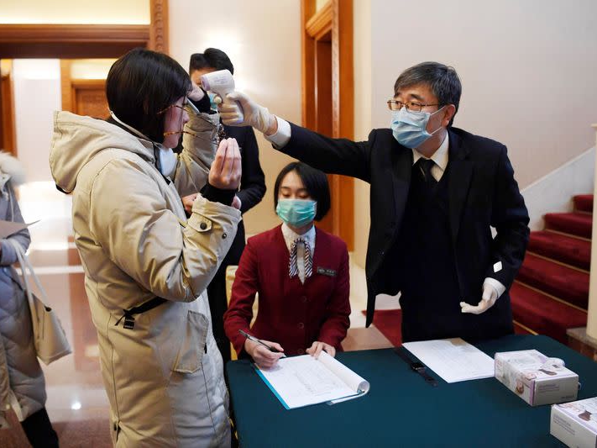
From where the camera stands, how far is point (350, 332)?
420 centimetres

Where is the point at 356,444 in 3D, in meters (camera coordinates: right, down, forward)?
(0.13, 0.48, 1.21)

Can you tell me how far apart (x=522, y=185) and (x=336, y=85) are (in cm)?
188

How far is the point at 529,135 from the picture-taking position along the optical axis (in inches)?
188

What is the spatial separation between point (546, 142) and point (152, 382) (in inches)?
174

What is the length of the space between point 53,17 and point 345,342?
4.82 metres

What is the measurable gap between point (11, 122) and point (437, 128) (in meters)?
13.2

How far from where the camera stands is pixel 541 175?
487 centimetres

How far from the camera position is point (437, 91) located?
1846 millimetres

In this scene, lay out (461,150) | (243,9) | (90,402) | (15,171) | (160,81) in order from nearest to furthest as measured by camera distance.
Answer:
(160,81), (461,150), (15,171), (90,402), (243,9)

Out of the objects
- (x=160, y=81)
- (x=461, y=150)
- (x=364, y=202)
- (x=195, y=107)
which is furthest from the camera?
(x=364, y=202)

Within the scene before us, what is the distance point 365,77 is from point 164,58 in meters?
3.33

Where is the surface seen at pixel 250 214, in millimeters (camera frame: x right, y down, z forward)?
(-534, -103, 6166)

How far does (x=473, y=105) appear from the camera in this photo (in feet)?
15.0

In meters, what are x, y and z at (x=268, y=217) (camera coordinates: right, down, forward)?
(-0.34, -0.08, 6.19)

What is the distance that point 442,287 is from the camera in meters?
1.84

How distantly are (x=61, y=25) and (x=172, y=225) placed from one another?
5642 mm

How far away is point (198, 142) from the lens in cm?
167

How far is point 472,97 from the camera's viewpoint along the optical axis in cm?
456

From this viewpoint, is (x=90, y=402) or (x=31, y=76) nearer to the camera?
(x=90, y=402)

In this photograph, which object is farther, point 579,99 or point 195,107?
point 579,99

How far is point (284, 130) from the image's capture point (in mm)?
1775

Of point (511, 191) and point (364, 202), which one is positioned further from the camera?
point (364, 202)
